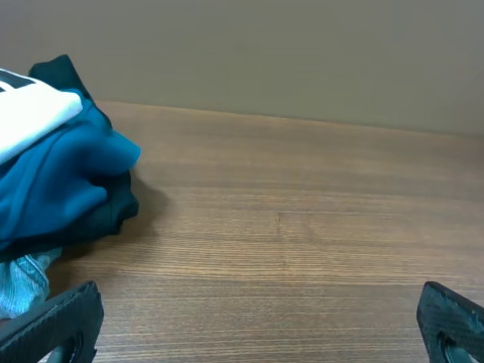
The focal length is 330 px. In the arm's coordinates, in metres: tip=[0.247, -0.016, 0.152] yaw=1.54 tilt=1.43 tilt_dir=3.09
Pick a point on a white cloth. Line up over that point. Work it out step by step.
White cloth: at (5, 109)
Spot straight below the gripper: below the picture
Gap right in the picture ≈ -0.187 m
Gap up in the picture ≈ 0.169 m
Picture right, in the arm's axes = (cos(yaw), sin(yaw)) = (cos(1.54), sin(1.54)) = (0.031, 1.000)
Picture up, in the arm's axes = (-sin(yaw), cos(yaw)) = (-1.000, 0.031)
Move = gap right × picture right + gap up × picture up = -0.187 × (0.031, 1.000) + 0.169 × (-1.000, 0.031) = (-0.175, -0.182) m
Target = tip + move = (0.247, -0.016) + (-0.175, -0.182) = (0.072, -0.198) m
Distance to move = √((-0.175)² + (-0.182)²) = 0.252 m
Lined up to begin with (within 0.02 m)? 0.252 ≥ 0.02, so no
